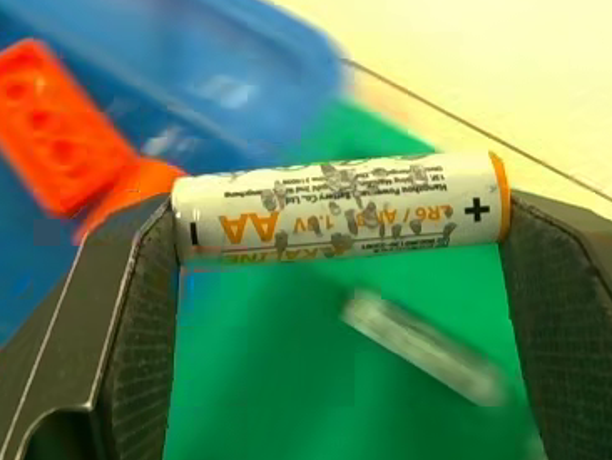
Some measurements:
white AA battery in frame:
yes
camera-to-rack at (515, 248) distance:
no rack in view
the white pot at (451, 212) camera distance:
not in the image
